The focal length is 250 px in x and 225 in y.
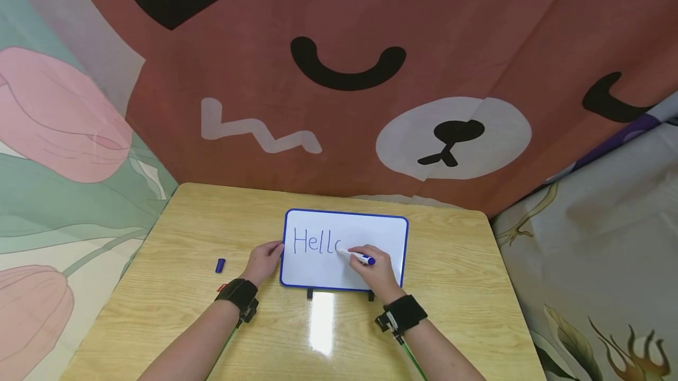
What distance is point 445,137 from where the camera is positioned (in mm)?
561

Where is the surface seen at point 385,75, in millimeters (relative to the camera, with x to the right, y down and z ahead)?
(84, -221, 433)

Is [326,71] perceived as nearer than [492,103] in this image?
Yes

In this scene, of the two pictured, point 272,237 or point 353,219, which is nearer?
point 353,219

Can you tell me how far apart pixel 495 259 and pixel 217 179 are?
2.876 feet

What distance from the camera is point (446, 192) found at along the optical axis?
75.1 cm

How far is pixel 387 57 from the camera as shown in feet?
1.324

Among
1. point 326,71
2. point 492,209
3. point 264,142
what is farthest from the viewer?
point 492,209

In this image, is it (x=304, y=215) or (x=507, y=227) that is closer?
(x=304, y=215)

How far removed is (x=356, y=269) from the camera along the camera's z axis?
1.677ft

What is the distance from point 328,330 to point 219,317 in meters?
2.086

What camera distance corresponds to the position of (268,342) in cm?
55.3

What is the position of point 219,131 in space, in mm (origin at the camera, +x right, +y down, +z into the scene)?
(-278, -155, 594)

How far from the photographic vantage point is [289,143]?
594 mm

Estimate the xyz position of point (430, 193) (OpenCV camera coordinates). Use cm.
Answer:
(28.7, 1.0, 76.7)

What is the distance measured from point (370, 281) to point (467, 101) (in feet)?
1.412

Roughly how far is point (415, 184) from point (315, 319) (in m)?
2.144

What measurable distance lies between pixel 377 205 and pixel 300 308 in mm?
410

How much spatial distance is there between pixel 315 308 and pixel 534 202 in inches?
88.90

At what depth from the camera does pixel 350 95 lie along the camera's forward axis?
474mm

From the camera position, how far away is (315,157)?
62.5 cm

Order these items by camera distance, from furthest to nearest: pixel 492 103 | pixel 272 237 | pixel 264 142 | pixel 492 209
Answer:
pixel 492 209, pixel 272 237, pixel 264 142, pixel 492 103

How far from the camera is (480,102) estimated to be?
18.53 inches
